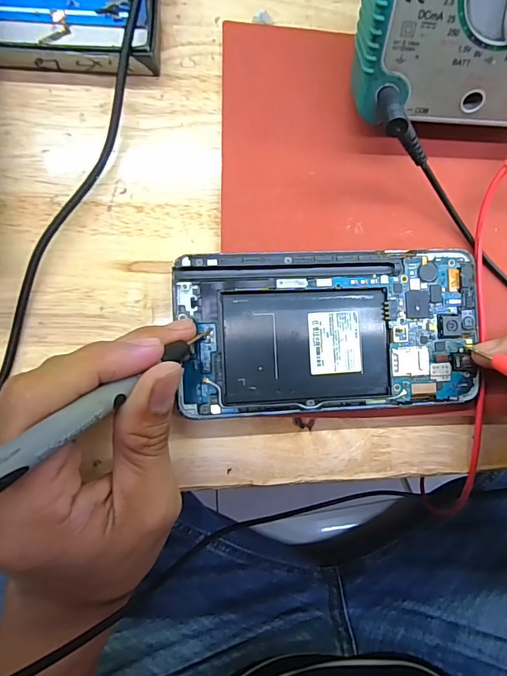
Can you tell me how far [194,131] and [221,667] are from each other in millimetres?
396

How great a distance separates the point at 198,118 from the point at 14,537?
7.65 inches

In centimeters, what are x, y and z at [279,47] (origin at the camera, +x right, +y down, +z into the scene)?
(1.5, -14.4, 21.8)

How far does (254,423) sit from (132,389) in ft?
0.25

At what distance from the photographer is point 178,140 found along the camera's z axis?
9.00 inches

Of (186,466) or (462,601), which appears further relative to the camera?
(462,601)

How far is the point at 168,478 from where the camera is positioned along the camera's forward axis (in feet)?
0.60

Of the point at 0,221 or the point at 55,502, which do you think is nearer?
the point at 55,502

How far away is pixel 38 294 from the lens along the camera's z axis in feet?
0.75

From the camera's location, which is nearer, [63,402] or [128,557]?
[63,402]

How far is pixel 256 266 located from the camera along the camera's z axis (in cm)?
21.4

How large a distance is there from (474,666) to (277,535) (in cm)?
23.6

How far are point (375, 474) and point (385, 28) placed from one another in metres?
0.20

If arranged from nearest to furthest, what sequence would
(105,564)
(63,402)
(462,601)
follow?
(63,402)
(105,564)
(462,601)

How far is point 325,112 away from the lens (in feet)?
0.72

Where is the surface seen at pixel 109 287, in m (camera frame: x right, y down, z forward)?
(-0.067, -0.025, 0.230)

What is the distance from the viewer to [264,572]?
0.41m

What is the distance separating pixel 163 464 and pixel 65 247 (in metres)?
0.12

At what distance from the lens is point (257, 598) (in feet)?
1.30

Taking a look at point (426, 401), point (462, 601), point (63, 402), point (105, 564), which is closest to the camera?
point (63, 402)

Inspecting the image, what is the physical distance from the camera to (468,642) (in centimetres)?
36.9

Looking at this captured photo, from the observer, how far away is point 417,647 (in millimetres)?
366

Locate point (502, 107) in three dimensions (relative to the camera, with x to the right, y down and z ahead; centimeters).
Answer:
(11.6, -10.7, 18.7)
